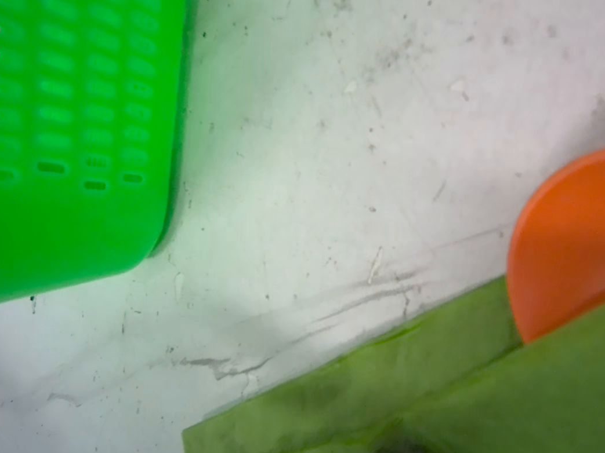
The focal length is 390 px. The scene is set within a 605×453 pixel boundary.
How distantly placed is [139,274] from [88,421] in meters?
0.091

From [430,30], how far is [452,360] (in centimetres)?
7.6

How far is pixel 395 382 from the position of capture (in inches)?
3.76

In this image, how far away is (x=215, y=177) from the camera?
0.524 feet

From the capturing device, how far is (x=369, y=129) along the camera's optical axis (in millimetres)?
108

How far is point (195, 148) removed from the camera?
0.170 m

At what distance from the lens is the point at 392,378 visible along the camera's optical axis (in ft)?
0.315

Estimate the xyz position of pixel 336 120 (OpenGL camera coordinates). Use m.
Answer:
(0.011, 0.029, -0.117)

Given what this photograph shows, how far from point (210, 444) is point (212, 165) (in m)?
0.095

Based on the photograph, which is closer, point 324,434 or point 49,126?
point 324,434

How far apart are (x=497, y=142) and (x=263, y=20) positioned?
0.314 feet

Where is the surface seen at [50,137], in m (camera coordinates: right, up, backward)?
(-0.073, 0.025, -0.142)

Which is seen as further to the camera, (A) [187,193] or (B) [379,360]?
(A) [187,193]

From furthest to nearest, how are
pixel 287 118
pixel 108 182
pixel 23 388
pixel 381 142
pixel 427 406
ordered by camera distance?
pixel 23 388
pixel 108 182
pixel 287 118
pixel 381 142
pixel 427 406

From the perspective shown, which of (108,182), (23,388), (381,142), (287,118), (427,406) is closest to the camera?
(427,406)

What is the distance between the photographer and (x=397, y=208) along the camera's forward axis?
0.100 metres

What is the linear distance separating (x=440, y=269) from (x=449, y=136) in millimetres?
31

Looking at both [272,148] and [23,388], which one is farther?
[23,388]

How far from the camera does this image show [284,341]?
0.423 feet

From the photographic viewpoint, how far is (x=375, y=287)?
0.104 m

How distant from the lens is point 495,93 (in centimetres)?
8.2

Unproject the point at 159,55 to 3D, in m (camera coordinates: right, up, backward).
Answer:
(-0.049, 0.057, -0.161)
